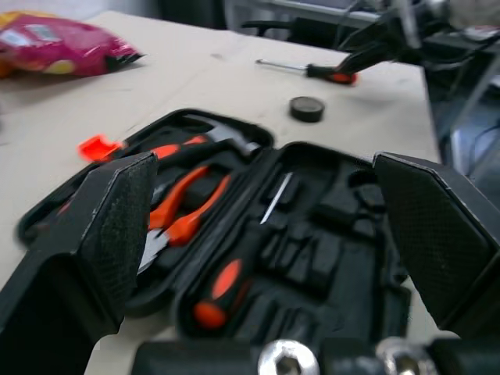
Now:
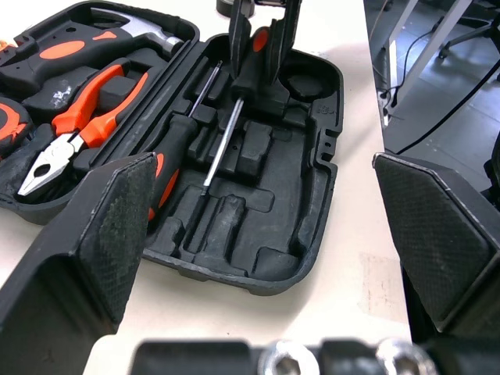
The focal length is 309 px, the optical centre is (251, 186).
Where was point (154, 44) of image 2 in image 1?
[235, 148]
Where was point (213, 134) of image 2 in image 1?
[284, 241]
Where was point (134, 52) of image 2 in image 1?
[218, 156]
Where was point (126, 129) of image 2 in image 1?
[208, 231]
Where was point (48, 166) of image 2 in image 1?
hidden
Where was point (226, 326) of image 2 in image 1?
out of view
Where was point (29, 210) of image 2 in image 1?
hidden
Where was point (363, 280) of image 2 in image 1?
out of view
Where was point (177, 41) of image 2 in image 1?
[255, 146]
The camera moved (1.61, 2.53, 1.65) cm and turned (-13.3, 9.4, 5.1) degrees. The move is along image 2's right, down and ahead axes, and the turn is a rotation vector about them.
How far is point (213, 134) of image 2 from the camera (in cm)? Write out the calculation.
Same point in image 1: (284, 241)
Lens distortion: small
With the camera's turn undone = (284, 241) rotated by (13.3, -9.4, -5.1) degrees = (234, 168)
Shift in y = 168 - 134 = 34 px
Pixels from centre = 168 - 186 = -18 px
Depth = (focal length * move down - pixels from centre * move ahead) / shift = (309 * 2.53 - (-18) * 1.65) / 34 = (781.77 - (-29.7)) / 34 = 811.47 / 34 = 23.9 cm
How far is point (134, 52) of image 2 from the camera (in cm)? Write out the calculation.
Same point in image 1: (218, 156)
Lens distortion: small
With the camera's turn undone = (218, 156) rotated by (13.3, -9.4, -5.1) degrees = (156, 84)
Shift in y = 84 - 52 = 32 px
Pixels from centre = 84 - 186 = -102 px
Depth = (focal length * move down - pixels from centre * move ahead) / shift = (309 * 2.53 - (-102) * 1.65) / 32 = (781.77 - (-168.3)) / 32 = 950.07 / 32 = 29.7 cm
